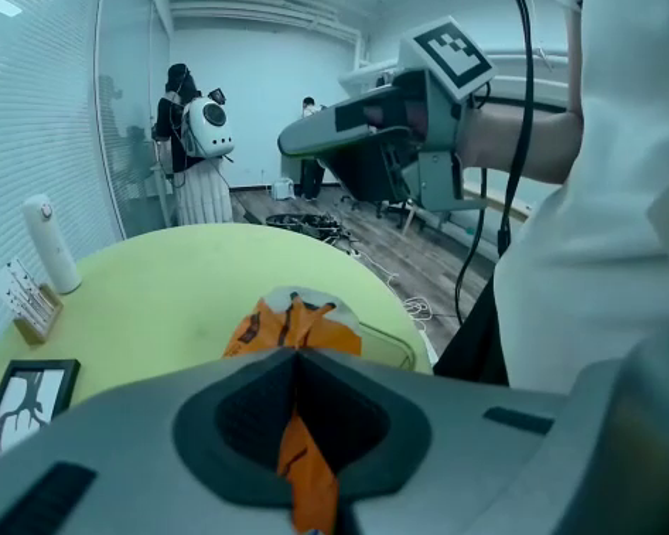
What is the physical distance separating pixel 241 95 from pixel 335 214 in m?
2.11

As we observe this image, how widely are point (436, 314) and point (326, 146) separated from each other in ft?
5.61

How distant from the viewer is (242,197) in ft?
9.54

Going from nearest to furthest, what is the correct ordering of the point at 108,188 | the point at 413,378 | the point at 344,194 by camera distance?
the point at 413,378, the point at 108,188, the point at 344,194

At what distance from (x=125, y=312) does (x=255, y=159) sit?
3.08m

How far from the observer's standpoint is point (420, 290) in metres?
1.81

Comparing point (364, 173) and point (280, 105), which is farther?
point (280, 105)

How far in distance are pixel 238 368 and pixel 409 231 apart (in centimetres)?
293.4

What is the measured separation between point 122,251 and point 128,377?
36.5 centimetres

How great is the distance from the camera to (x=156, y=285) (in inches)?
12.44

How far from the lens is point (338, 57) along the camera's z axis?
2404 mm

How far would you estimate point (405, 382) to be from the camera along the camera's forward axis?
0.246 feet

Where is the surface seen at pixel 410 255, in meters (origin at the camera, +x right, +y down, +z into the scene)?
(0.819, -0.119, 2.278)

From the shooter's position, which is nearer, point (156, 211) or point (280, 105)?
point (156, 211)

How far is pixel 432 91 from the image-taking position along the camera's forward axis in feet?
0.40

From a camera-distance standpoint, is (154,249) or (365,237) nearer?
(154,249)

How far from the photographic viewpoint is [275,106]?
242.7 cm

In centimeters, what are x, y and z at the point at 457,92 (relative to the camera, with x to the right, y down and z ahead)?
(9.6, -12.2, 11.9)

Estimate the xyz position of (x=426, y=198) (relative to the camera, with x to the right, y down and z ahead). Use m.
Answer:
(0.078, -0.055, 0.170)

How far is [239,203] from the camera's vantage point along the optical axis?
2720mm

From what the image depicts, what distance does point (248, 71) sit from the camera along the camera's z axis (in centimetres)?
196.5

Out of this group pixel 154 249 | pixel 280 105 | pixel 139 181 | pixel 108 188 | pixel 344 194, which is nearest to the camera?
pixel 154 249

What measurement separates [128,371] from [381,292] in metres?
0.43
